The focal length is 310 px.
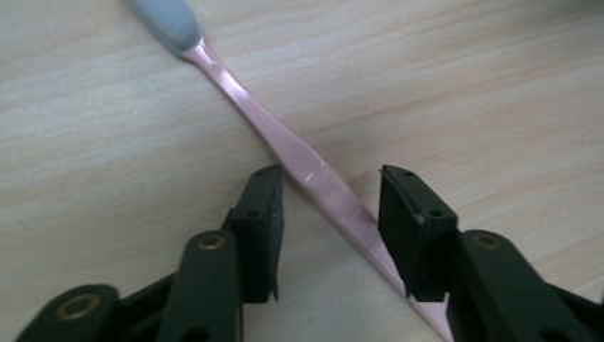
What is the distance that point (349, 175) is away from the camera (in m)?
0.117

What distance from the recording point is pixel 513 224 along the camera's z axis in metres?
0.139

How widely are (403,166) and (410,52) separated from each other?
44 millimetres

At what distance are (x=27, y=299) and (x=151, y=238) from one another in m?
0.040

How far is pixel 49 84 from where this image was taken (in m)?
0.091

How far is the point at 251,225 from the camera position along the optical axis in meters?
0.067

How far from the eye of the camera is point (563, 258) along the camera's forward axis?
5.84 inches

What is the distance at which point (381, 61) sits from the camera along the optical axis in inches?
4.54

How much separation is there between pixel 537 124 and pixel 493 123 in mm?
24

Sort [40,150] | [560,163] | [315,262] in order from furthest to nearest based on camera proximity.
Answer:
[560,163]
[315,262]
[40,150]

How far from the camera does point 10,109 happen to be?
8.9 cm

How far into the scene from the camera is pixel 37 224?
94 mm

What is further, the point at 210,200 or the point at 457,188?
the point at 457,188

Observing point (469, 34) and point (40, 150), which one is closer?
point (40, 150)

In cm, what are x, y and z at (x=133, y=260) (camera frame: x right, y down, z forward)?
(-5.6, 2.9, 10.2)

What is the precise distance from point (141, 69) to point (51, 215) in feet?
0.174

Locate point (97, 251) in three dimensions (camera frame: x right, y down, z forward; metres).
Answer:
(-0.066, 0.026, 0.099)

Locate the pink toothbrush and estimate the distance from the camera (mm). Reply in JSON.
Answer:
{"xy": [299, 151], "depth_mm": 110}
